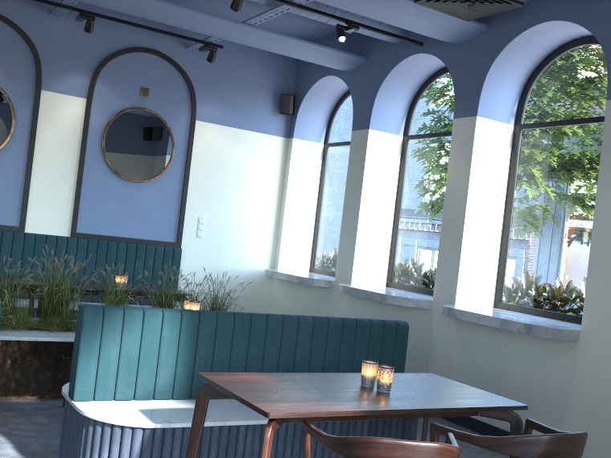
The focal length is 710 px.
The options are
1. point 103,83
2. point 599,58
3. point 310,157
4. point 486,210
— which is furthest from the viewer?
point 310,157

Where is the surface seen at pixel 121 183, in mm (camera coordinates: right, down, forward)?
(-2092, -521, 8053)

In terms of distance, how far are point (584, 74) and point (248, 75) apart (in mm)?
4169

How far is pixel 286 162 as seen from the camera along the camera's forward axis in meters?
9.16

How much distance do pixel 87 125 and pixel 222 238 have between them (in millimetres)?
2092

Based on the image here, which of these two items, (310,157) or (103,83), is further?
(310,157)

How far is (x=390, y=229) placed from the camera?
7.92 m

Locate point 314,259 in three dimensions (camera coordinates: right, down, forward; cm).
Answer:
(11, 40, 925)

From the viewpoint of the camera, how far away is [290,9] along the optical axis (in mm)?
6491

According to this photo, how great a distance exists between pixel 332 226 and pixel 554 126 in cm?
341

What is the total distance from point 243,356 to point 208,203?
464 cm

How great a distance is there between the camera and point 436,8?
19.4 ft

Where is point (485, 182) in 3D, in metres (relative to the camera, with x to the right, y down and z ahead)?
(1.62, -0.42, 6.45)

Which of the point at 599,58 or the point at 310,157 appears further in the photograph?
the point at 310,157

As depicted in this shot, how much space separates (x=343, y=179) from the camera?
8.90 metres

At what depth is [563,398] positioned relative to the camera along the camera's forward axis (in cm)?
528

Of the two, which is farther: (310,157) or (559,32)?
(310,157)

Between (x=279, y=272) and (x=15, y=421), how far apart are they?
13.5 ft

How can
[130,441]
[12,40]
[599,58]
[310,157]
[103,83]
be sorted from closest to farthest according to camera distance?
[130,441]
[599,58]
[12,40]
[103,83]
[310,157]

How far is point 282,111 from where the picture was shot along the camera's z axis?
29.5ft

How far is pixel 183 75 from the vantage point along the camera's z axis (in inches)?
329

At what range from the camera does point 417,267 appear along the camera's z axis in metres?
7.55

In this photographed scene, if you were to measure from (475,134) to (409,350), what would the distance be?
2093mm
